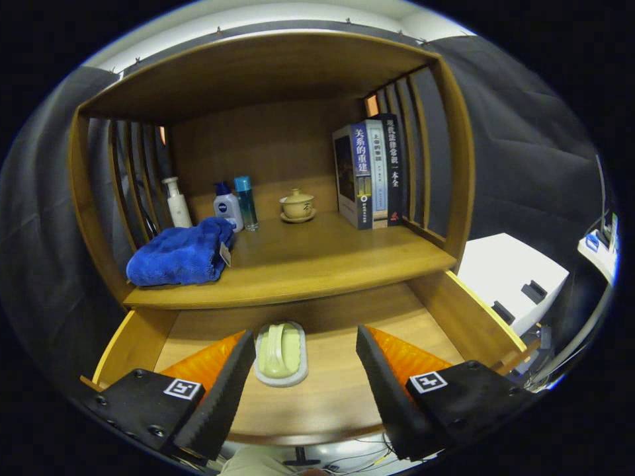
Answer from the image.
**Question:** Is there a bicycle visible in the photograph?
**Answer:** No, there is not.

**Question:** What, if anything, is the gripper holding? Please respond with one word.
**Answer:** Nothing

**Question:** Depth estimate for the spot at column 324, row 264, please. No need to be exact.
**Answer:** 32cm.

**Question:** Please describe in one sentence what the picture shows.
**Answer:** A fisheye view shows a wooden shelf holding bottles, a folded blue cloth, a lidded cup and books, above an open drawer containing a green and white object, with two gripper fingers in the foreground.

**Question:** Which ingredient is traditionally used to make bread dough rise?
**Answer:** Yeast

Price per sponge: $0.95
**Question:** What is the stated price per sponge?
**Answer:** $0.95

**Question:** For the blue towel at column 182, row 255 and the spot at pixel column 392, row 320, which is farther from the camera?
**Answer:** The spot at pixel column 392, row 320.

